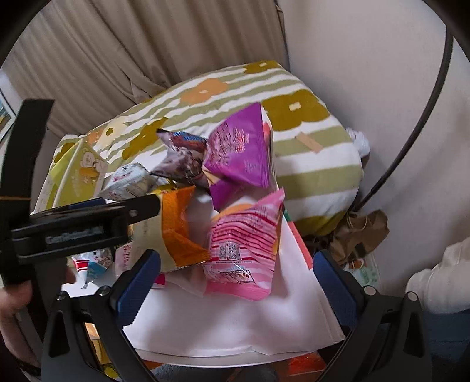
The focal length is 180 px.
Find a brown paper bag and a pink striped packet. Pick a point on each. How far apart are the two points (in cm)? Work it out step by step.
Brown paper bag: pixel (358, 235), depth: about 60.0 cm
Pink striped packet: pixel (243, 246), depth: about 17.4 cm
Offset in the image plane: about 50.5 cm
Depth offset = 60.0 - 17.4 = 42.6 cm
Straight-line distance = sqrt(offset in the image plane^2 + depth offset^2) = sqrt(50.5^2 + 42.6^2) = 66.1 cm
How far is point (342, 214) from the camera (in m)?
0.522
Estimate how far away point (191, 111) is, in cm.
81.0
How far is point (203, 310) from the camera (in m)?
0.206
